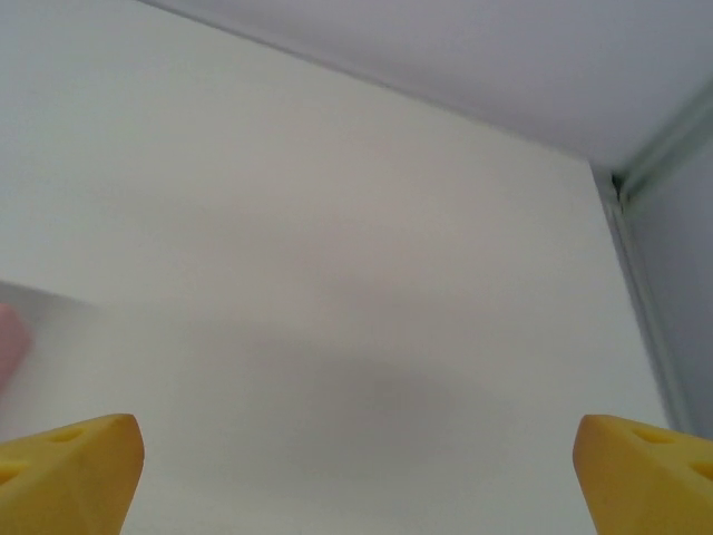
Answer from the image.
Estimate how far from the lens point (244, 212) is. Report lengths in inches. Approximately 12 inches.
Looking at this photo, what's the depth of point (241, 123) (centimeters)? Its depth is about 37 centimeters.
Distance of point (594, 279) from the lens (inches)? Depth: 15 inches.
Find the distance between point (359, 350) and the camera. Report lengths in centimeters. It's about 27 centimeters away.
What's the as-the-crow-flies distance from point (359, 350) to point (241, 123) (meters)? Estimated: 0.22 meters.
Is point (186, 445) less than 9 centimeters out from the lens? no
